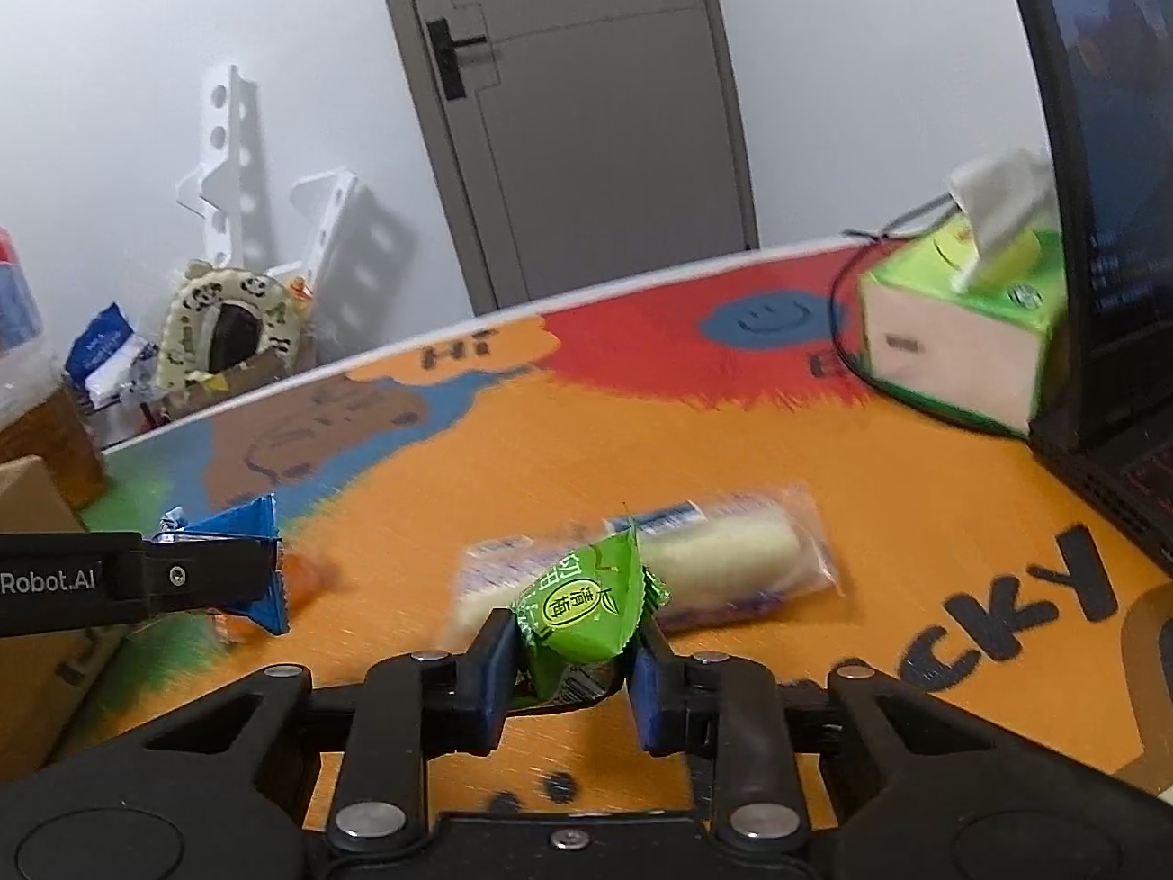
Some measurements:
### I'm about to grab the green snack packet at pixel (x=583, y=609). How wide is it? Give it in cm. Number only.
3

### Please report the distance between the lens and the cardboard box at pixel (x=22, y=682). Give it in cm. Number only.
20

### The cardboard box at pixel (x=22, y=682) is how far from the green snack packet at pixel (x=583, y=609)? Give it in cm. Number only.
25

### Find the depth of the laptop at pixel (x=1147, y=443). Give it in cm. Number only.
20

